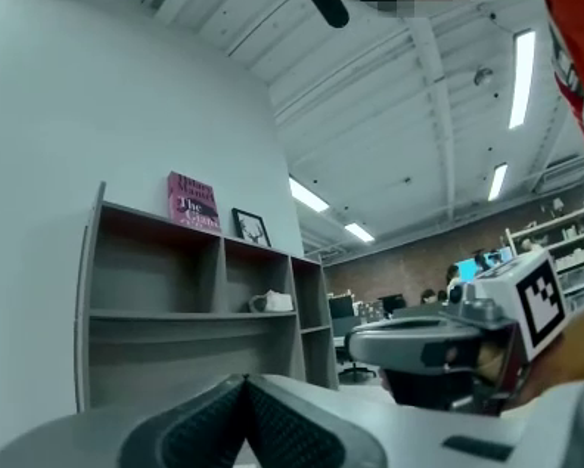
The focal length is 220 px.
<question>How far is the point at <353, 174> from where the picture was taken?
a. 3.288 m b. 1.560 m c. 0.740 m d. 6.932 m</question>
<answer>a</answer>
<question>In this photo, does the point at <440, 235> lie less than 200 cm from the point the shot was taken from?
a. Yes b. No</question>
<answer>b</answer>
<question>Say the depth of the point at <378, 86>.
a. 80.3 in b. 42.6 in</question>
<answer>a</answer>
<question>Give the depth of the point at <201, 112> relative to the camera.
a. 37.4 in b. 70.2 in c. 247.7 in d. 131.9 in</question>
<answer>a</answer>
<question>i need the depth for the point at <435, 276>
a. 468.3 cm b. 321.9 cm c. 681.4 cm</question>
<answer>a</answer>
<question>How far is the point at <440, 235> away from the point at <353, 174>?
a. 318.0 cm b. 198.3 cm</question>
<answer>a</answer>
